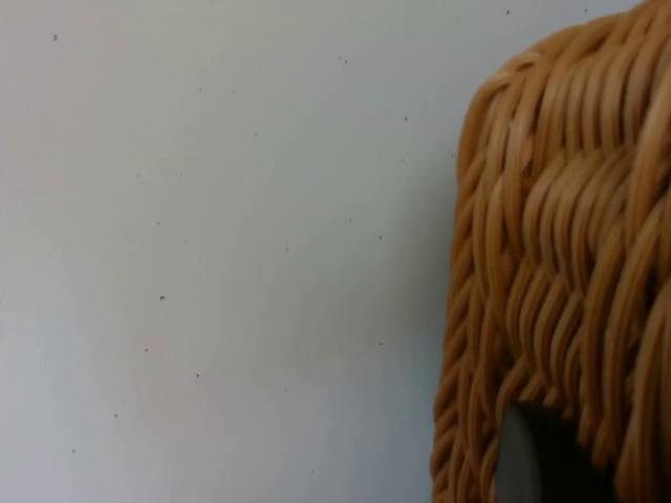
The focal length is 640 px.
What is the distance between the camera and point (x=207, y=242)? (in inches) From where the picture was taken, point (x=207, y=242) is about 7.2 inches away.
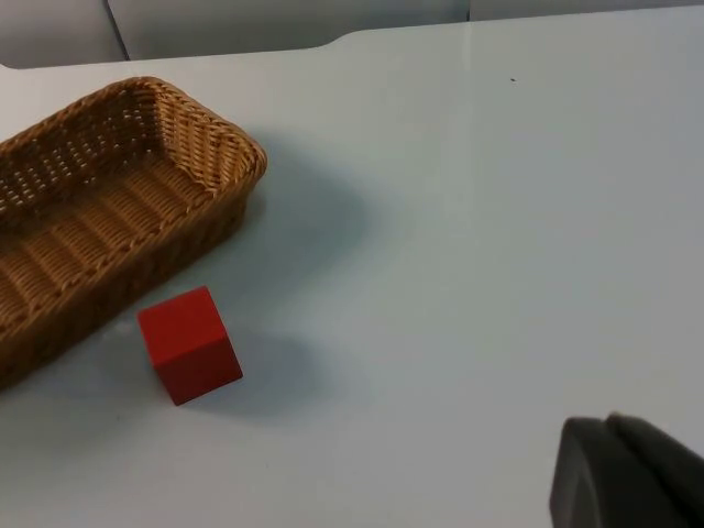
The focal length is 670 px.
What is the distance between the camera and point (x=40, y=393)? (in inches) From where the picture was taken, point (x=40, y=393) is about 18.5 inches away.
